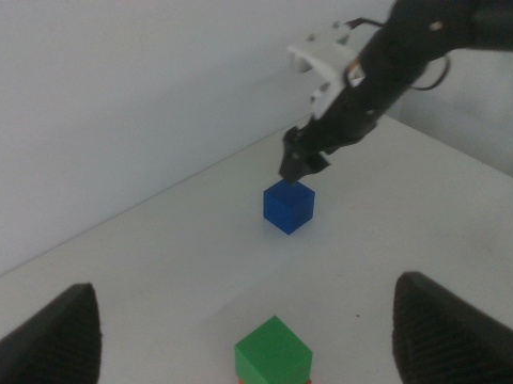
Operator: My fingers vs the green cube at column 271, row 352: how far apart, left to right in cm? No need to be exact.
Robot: Something like 3 cm to the right.
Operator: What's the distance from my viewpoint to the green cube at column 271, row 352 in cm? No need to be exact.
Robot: Looks like 43 cm.
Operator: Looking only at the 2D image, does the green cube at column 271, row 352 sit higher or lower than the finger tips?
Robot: The green cube at column 271, row 352 is lower in the 2D image.
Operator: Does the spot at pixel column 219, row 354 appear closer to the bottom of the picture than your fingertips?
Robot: Yes.
